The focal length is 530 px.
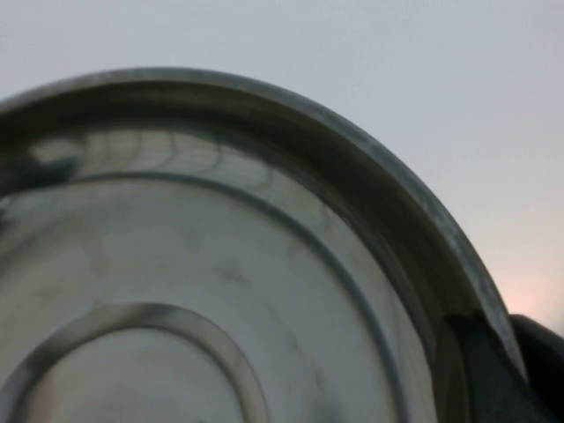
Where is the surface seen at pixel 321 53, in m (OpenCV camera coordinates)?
(0.039, -0.166, 0.547)

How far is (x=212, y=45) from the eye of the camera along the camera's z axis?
537mm

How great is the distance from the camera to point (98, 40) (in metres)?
0.505

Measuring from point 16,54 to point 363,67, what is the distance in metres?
0.339

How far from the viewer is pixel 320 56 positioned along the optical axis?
0.547 metres

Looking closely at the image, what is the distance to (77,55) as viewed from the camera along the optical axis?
0.517 metres

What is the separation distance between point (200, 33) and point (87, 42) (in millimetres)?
107

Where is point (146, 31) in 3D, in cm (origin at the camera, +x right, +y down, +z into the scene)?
(-13.1, -17.5, 50.9)

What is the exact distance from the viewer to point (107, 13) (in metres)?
0.495

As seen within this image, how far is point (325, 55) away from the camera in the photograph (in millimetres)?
547

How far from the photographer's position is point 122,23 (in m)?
0.501

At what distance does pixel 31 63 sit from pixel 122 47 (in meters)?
0.091

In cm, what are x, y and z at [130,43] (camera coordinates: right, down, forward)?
(-14.7, -16.4, 51.2)

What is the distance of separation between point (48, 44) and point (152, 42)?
0.097m

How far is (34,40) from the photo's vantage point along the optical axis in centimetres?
50.3

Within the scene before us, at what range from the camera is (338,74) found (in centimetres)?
54.8
